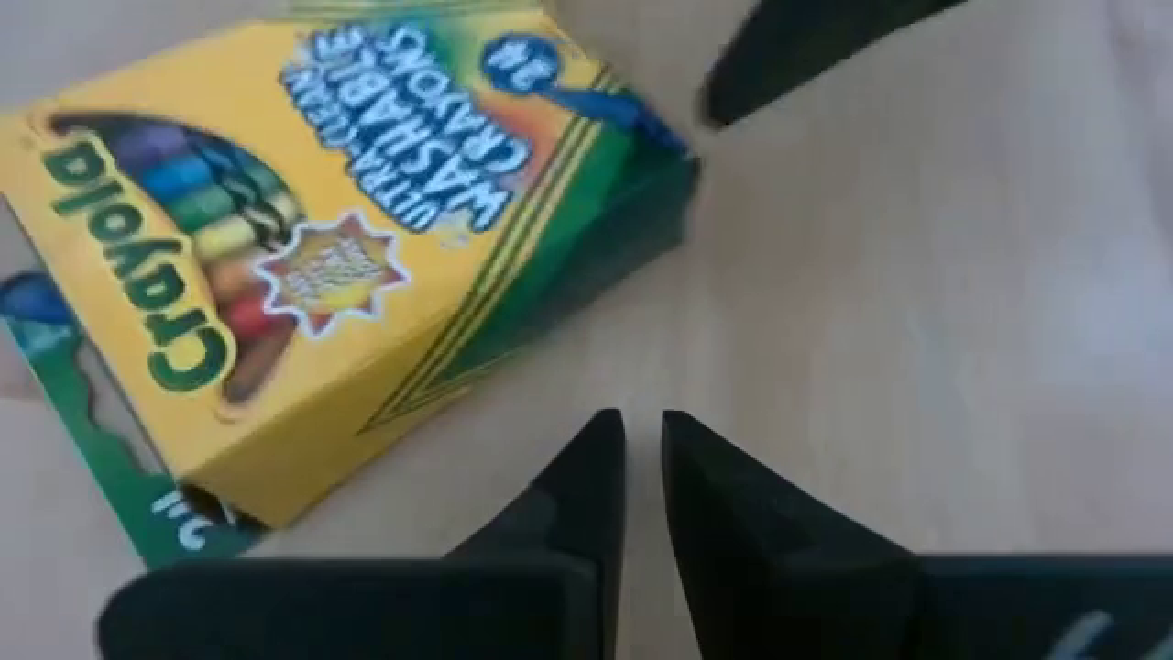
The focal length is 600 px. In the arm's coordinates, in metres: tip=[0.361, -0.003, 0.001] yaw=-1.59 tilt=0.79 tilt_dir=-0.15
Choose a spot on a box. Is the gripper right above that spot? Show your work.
Box: pixel (327, 202)
Going straight down, the gripper lands at: (639, 447)
Gap right in the image ~ -0.057 m
Gap up in the image ~ 0.031 m
Image right, in the arm's axes = (cos(yaw), sin(yaw)) = (cos(-1.59), sin(-1.59)) = (-0.019, -1.000)
Image up, in the arm's axes = (-sin(yaw), cos(yaw)) = (1.000, -0.019)
Move = gap right * image right + gap up * image up = -0.057 * (-0.019, -1.000) + 0.031 * (1.000, -0.019) = (0.032, 0.056) m
New position = tip + move = (0.361, -0.003) + (0.032, 0.056) = (0.393, 0.053) m
Length of the move = sqrt(0.032**2 + 0.056**2) = 0.064 m
Lined up (within 0.02 m)? 0.064 >= 0.02, so no
